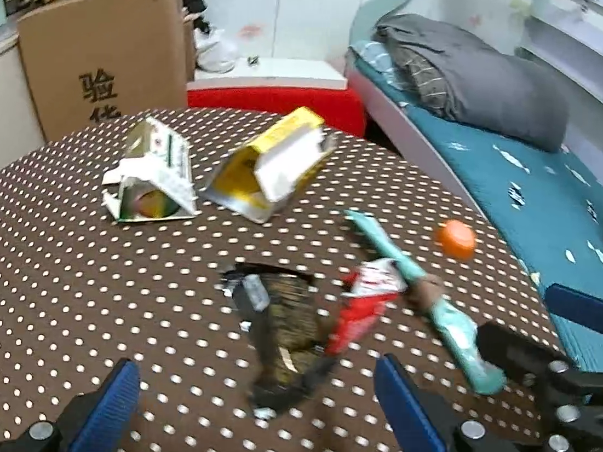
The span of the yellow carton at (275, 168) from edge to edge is 46 mm.
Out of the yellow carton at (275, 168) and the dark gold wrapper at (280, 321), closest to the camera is the dark gold wrapper.
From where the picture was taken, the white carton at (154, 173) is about 197 mm away.
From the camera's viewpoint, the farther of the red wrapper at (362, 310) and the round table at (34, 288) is the round table.
